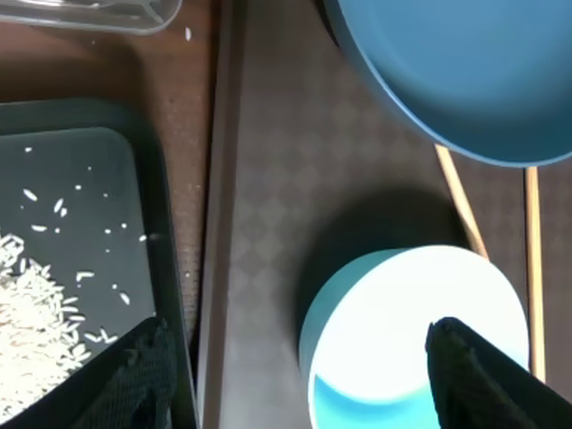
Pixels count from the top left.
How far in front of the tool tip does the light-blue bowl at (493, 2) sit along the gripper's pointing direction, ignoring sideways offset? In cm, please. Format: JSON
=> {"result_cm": 22.3}
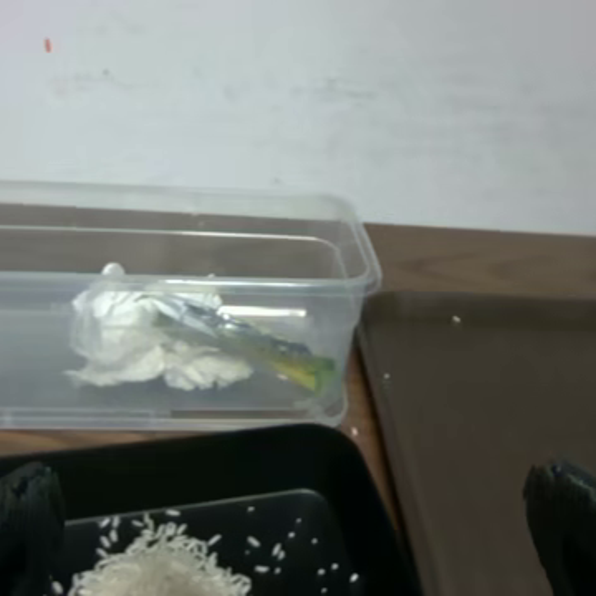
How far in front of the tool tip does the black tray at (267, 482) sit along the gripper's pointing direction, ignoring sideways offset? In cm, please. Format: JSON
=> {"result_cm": 14.1}
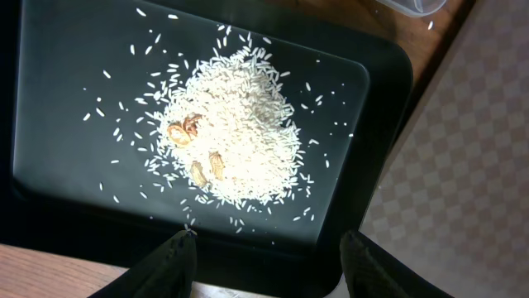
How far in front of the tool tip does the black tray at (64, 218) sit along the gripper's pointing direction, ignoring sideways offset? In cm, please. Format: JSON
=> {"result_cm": 9.1}
